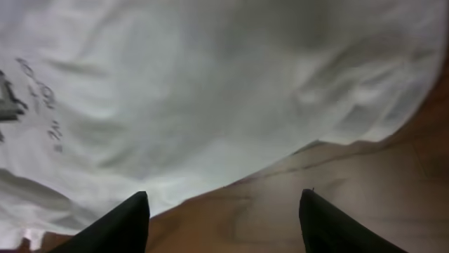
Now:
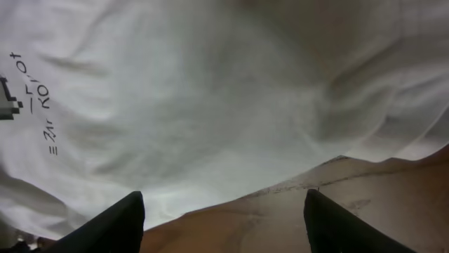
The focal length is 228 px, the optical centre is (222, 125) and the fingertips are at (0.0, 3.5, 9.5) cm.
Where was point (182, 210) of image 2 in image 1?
[181, 198]
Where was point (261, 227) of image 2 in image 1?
[253, 210]
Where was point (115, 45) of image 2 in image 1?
[115, 48]
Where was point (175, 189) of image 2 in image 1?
[174, 178]
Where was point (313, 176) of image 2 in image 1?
[296, 161]
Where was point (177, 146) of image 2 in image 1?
[173, 139]
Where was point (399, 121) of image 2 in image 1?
[363, 108]
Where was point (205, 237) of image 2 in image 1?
[203, 221]
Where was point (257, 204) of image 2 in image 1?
[248, 187]
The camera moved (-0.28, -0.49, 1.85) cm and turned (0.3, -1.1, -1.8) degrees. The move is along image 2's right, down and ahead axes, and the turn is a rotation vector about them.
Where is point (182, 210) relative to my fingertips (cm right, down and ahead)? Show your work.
In image 1: (181, 198)
Lens distortion: small
Corrected for the turn = (181, 198) rotated by (-0.3, 1.1, 1.8) degrees = (183, 198)
Parallax in y = 198 - 210 = -12 px
Pixels from centre = 198 - 125 = 73 px
Depth = (focal length × move down - pixels from centre × move ahead) / parallax = (228 × (-0.49) - 73 × 1.85) / (-12) = (-111.72 - 135.05) / (-12) = -246.77 / (-12) = 20.6 cm
Right of the camera = (x - centre x) × depth / focal length = (182 - 222) × 20.6 / 228 = -3.6 cm
Down from the camera = (y - centre y) × depth / focal length = (210 - 125) × 20.6 / 228 = 7.7 cm
From the fingertips = (right, down, depth) - fingertips = (-3.6, 7.7, 20.6) - (0.0, 3.5, 9.5) = (-3.6, 4.2, 11.1) cm
Between the fingers? no
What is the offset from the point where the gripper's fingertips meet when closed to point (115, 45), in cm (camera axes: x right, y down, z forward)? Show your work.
In image 1: (115, 48)
Lens distortion: small
Corrected for the turn = (115, 48) rotated by (-0.3, 1.1, 1.8) degrees = (123, 47)
Parallax in x = 123 - 115 = 8 px, too small to triangulate
Estimated depth ≈ 15.9 cm
Right of the camera = (x - centre x) × depth / focal length = (115 - 222) × 15.9 / 228 = -7.5 cm
Down from the camera = (y - centre y) × depth / focal length = (45 - 125) × 15.9 / 228 = -5.6 cm
From the fingertips = (right, down, depth) - fingertips = (-7.5, -5.6, 15.9) - (0.0, 3.5, 9.5) = (-7.5, -9.1, 6.4) cm
Between the fingers? no
